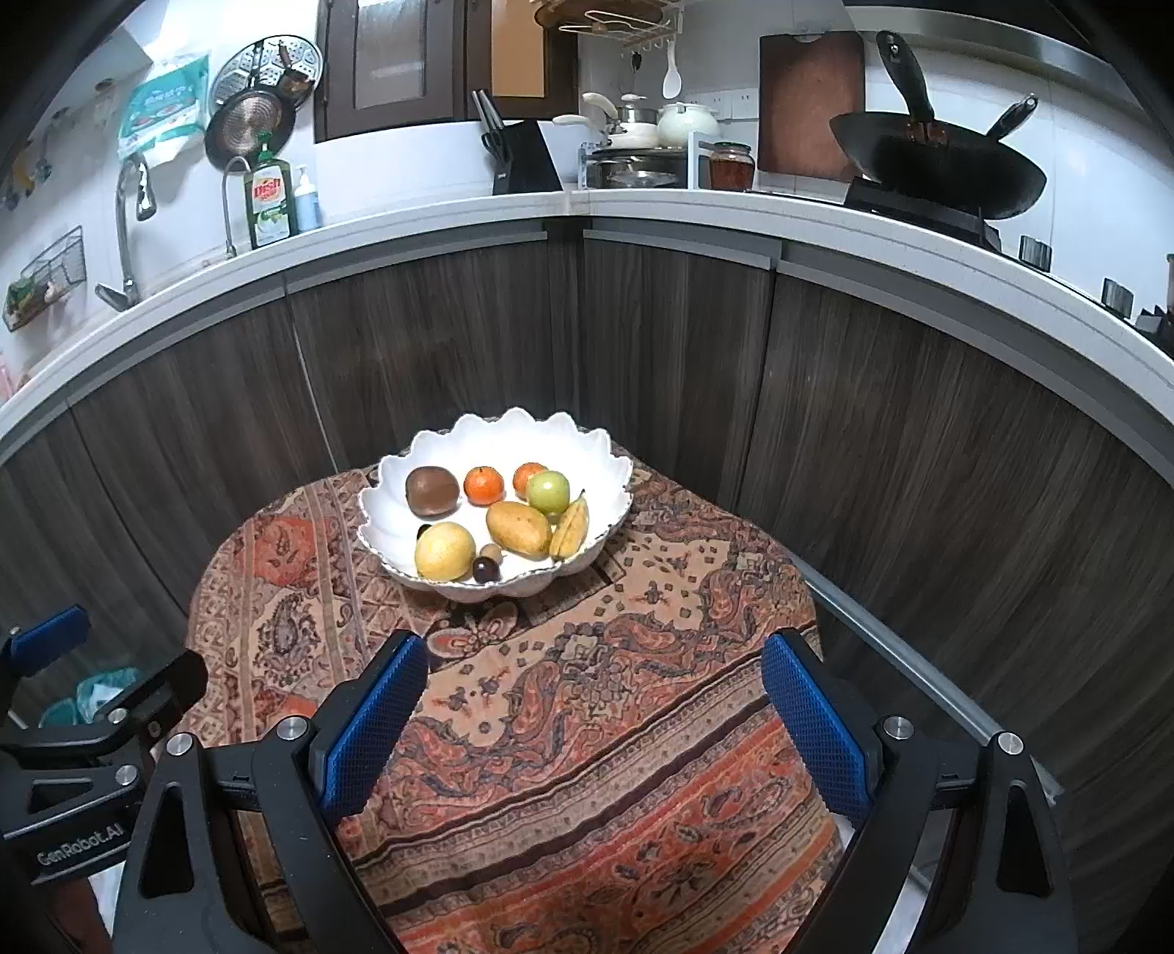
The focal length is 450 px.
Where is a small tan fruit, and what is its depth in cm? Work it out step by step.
Position in the image: (519, 528)
Endpoints: (510, 550), (527, 505)
Span in pixels = sqrt((527 - 510)^2 + (550 - 505)^2) = 48 px
True span ≈ 4.7 cm
Depth = focal length * true span / span in pixels = 450 * 4.7 / 48 = 44.1 cm
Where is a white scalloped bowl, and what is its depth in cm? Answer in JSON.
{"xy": [515, 439], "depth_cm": 55.6}
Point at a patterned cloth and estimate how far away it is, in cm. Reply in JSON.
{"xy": [593, 780], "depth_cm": 27.7}
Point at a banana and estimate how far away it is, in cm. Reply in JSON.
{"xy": [569, 525], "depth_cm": 43.7}
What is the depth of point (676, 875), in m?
0.217
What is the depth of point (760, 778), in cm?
27.1
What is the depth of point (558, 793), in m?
0.269
